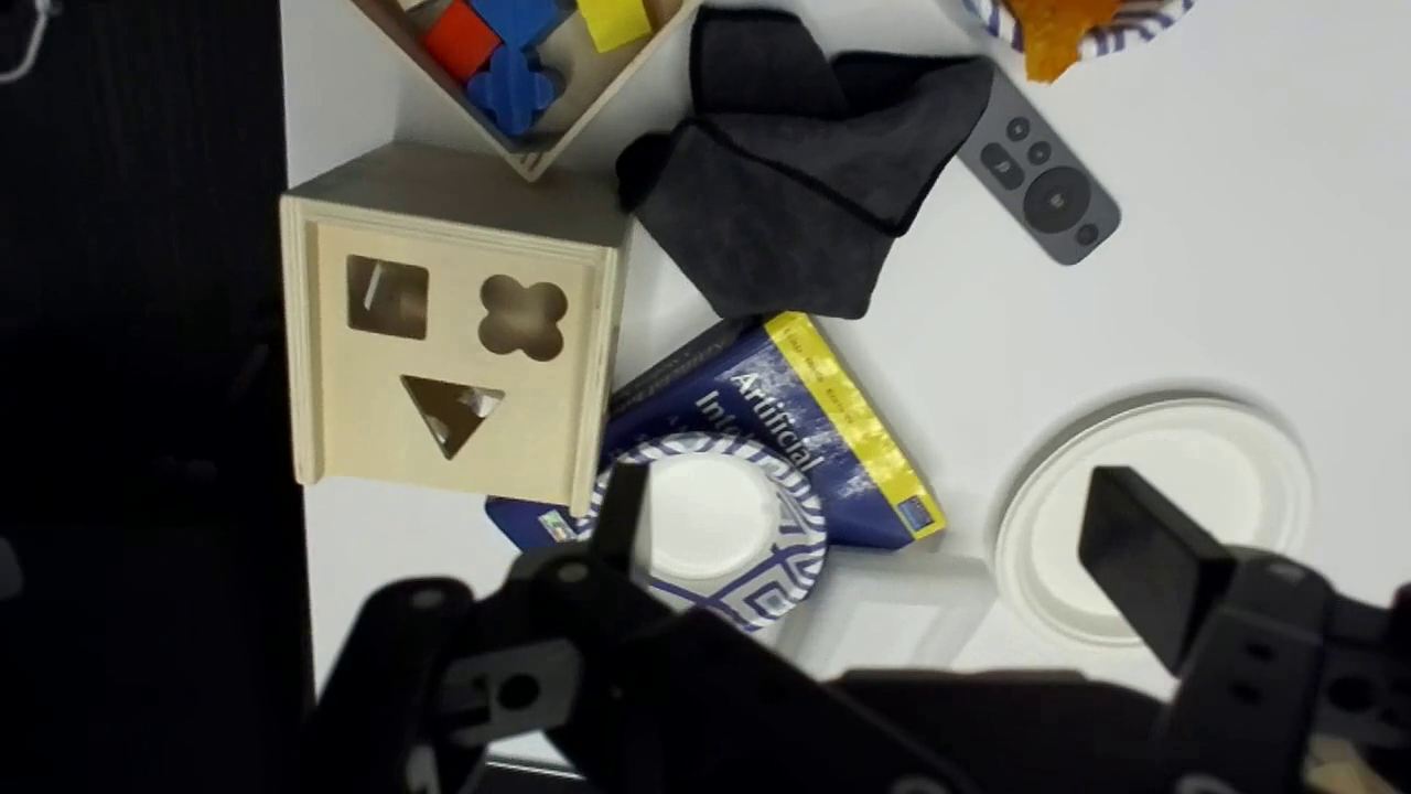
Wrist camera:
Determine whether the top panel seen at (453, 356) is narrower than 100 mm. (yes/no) no
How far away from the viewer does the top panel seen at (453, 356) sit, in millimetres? 374 mm
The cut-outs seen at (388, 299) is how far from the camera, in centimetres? 39.9 cm
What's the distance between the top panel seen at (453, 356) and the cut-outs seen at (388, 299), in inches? 2.2 in
